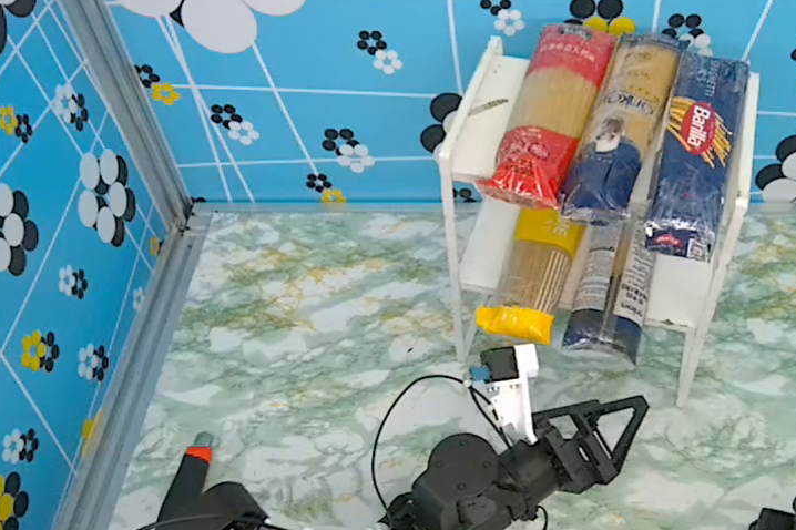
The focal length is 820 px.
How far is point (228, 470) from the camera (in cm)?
95.9
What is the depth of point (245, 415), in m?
1.013
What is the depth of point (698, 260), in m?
0.714
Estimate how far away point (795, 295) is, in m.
1.121
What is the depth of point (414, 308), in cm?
111.7
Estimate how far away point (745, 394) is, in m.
1.023
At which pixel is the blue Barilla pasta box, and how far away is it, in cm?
(706, 119), 78.4 cm
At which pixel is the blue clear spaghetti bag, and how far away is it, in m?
(610, 176), 0.738 m
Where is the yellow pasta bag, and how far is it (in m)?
(548, 240), 0.930 m
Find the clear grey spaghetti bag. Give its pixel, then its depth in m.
(612, 291), 0.881 m
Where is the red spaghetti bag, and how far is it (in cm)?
(533, 162), 74.2 cm
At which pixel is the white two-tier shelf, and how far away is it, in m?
(682, 296), 0.898 m
